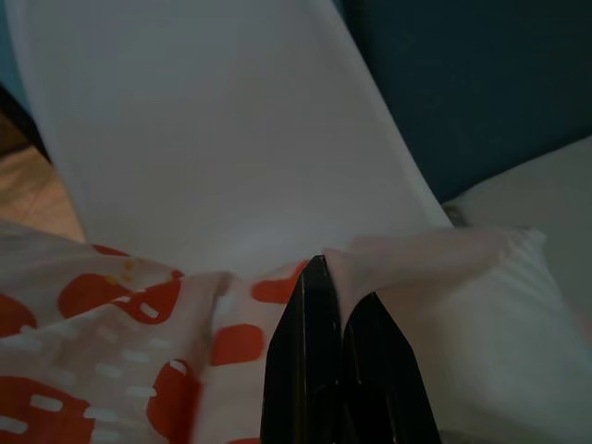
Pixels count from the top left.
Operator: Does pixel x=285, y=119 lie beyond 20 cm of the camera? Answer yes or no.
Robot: Yes.
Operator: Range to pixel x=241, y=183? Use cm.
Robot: 41.0 cm.
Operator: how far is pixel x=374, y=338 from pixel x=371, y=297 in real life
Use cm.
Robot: 1.1 cm.
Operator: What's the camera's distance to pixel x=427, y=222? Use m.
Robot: 0.394 m.
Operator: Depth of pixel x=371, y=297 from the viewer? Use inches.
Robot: 3.3 in.
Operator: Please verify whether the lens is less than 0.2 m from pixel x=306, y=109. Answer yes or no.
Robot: No.
